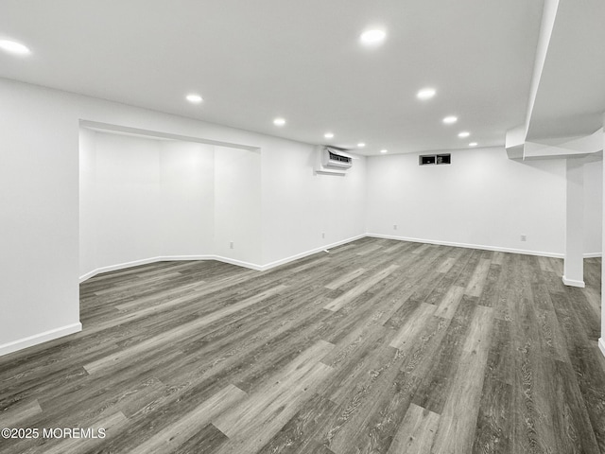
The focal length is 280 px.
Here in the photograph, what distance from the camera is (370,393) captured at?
1962 mm

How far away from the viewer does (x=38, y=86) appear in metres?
2.60

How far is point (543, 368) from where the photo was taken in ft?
7.41

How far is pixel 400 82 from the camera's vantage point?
2.60 meters

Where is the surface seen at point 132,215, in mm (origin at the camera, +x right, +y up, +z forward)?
(-3318, 231, 5438)

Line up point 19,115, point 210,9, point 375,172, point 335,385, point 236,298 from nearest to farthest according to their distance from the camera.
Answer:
1. point 210,9
2. point 335,385
3. point 19,115
4. point 236,298
5. point 375,172

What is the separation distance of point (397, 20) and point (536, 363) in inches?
111

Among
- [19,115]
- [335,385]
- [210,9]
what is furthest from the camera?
[19,115]

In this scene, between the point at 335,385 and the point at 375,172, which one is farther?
the point at 375,172

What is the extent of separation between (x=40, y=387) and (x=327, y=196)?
19.1 feet

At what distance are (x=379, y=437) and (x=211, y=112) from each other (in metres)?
3.67

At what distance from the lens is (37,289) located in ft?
8.75

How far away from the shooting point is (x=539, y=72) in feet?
5.84

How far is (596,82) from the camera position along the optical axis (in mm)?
1799

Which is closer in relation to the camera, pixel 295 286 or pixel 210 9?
pixel 210 9

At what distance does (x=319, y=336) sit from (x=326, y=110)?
268cm

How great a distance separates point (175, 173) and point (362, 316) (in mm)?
4719

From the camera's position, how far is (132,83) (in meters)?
2.59

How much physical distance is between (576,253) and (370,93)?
157 inches

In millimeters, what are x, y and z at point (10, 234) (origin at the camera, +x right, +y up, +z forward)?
(-2646, -64, 2523)

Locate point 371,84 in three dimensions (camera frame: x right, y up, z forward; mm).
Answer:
(656, 1362, 2662)

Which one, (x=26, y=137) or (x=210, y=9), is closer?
(x=210, y=9)

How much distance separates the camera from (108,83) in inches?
102
